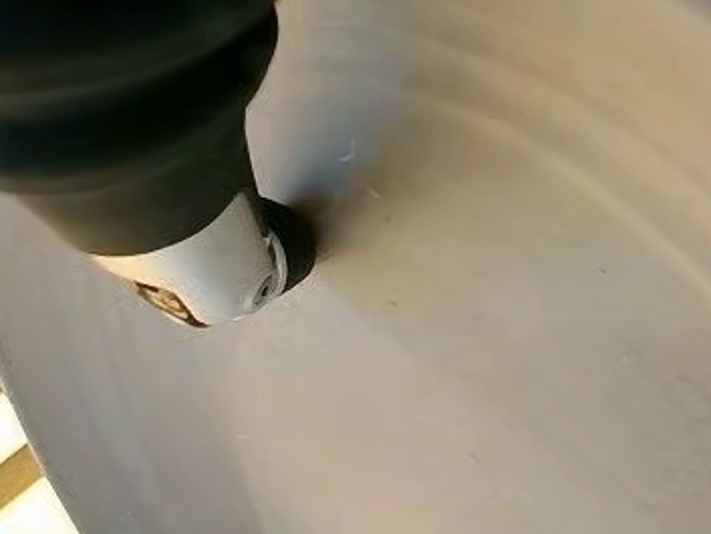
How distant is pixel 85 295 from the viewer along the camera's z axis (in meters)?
0.16

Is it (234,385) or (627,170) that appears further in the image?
(234,385)

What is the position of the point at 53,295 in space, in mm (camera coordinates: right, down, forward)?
(-77, 7, 164)

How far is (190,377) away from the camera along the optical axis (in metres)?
0.17

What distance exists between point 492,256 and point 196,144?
56 millimetres

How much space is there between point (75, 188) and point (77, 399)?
0.422 feet

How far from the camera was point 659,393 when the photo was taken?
10.0 cm

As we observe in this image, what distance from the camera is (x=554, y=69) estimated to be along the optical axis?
0.07 m

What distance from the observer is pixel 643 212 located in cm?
8.1

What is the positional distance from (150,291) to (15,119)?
0.135 ft

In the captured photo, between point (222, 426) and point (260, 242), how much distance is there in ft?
0.30

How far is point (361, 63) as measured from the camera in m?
0.09

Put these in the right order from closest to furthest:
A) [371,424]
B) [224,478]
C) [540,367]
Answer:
[540,367] < [371,424] < [224,478]

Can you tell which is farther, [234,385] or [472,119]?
[234,385]

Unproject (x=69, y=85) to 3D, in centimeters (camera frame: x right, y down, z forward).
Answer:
(-2.4, -1.5, 5.4)

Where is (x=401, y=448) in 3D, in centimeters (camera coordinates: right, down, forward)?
(1.0, 4.0, 14.2)

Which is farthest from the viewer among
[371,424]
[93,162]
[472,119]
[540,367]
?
[371,424]

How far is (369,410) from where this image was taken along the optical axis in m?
0.14

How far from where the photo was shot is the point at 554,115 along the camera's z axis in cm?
7.8

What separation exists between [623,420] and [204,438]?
11.3 centimetres

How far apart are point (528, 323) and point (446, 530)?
62 mm

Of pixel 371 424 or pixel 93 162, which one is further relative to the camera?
pixel 371 424

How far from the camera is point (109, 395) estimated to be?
0.17 metres
